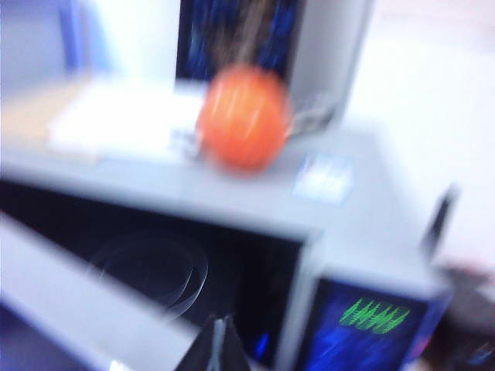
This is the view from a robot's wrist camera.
camera range to the green digital display: 22.5 cm
length estimate for the green digital display: 3.4 cm
